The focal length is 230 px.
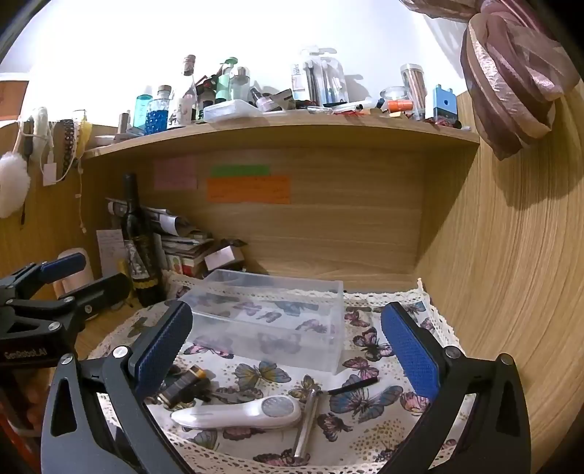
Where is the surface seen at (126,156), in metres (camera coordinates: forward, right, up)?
(0.407, -0.377, 0.202)

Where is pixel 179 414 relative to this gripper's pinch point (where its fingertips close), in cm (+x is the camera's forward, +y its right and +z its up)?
(4.8, -12.2, -15.9)

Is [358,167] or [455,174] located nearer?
[455,174]

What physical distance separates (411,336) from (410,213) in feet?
1.547

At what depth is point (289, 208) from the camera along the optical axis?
1.688ft

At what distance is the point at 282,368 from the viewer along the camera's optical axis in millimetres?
290

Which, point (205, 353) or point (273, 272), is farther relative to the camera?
point (273, 272)

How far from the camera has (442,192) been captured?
0.358 m

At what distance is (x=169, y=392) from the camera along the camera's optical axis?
0.213 metres

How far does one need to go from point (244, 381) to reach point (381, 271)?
406 millimetres

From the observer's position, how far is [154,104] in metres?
0.314

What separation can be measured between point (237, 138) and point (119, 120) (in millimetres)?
291

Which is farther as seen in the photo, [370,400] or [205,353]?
[205,353]

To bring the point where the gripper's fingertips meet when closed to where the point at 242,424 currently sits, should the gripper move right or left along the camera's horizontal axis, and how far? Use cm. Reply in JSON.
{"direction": "left", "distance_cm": 4.8}

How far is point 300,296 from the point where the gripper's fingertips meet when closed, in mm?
364

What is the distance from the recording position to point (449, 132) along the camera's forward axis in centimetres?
22.7

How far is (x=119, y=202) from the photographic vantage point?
1.407 ft

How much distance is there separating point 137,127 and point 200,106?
14.7 centimetres

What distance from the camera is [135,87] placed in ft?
1.628

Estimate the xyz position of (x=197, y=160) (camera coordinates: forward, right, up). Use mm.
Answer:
(512, -223, 204)

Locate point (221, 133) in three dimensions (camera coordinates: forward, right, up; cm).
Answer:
(29.6, -9.6, 16.1)

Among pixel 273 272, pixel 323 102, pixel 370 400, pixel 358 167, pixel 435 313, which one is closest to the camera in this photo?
pixel 370 400

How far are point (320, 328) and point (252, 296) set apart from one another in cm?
17.4

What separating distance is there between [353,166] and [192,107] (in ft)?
1.155

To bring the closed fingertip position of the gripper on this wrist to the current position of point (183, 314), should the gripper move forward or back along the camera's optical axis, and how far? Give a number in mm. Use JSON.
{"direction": "back", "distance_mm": 34}

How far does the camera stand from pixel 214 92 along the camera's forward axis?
409mm

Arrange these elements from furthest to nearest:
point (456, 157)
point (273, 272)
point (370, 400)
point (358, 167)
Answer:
point (273, 272)
point (358, 167)
point (456, 157)
point (370, 400)
